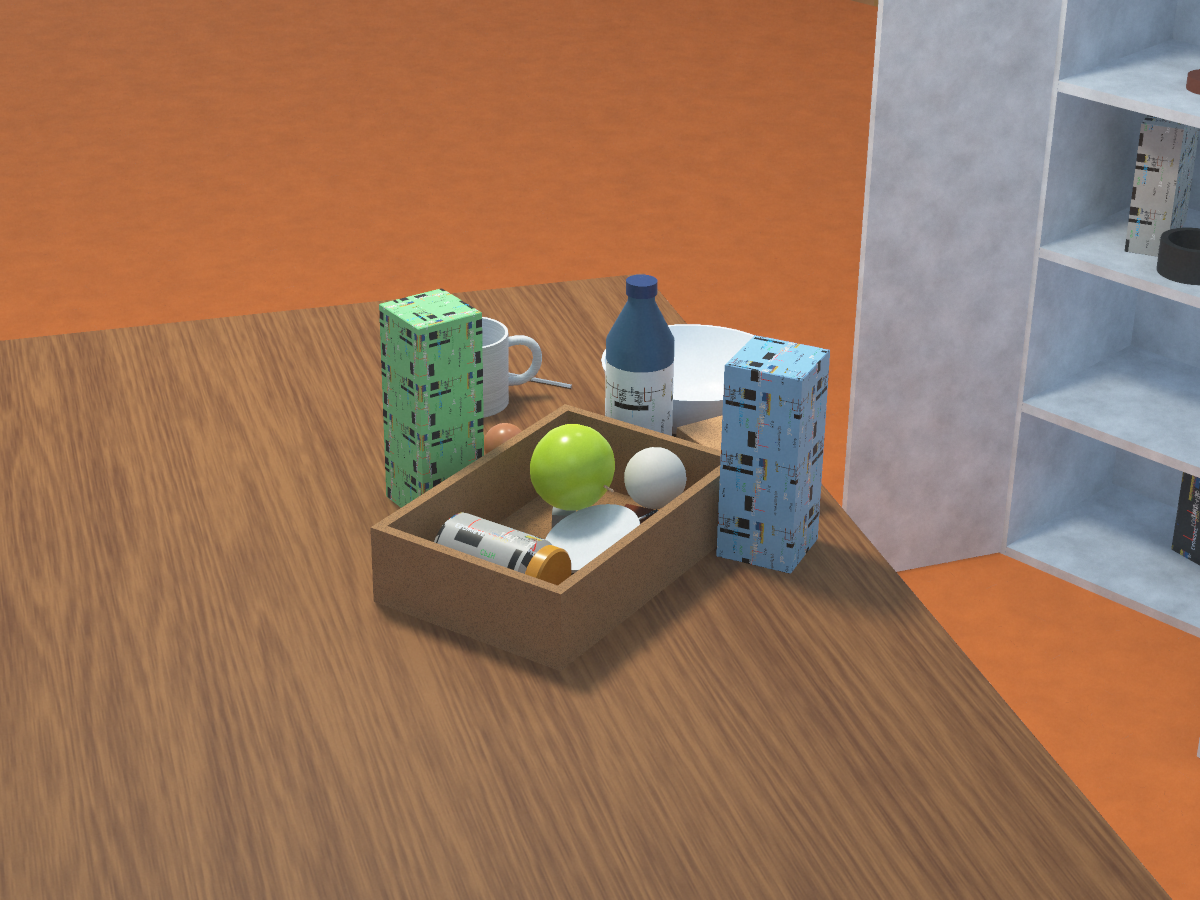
The distance from the camera to the ball at (654, 477) is 193 centimeters.
The distance from the camera to the spot at (689, 391) is 227 centimeters.
The distance from the camera to the bottle at (640, 361) is 204 centimeters.
The distance from the camera to the spot at (561, 521) is 196 centimeters.
The distance from the camera to the box at (772, 452) is 190 centimeters.
